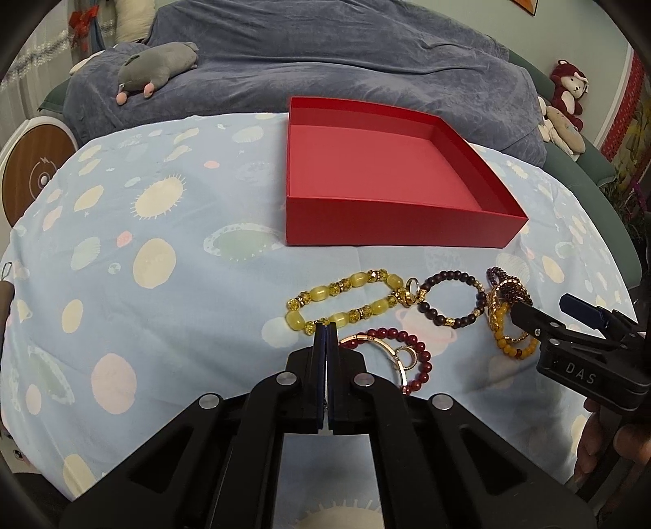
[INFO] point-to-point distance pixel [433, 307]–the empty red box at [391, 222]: 0.07 m
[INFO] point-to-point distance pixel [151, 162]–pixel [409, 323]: 0.35 m
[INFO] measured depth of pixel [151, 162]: 0.25 m
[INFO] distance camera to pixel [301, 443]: 0.12 m
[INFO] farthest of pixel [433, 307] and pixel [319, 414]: pixel [433, 307]
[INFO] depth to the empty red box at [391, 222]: 0.18 m
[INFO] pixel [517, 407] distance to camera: 0.13 m
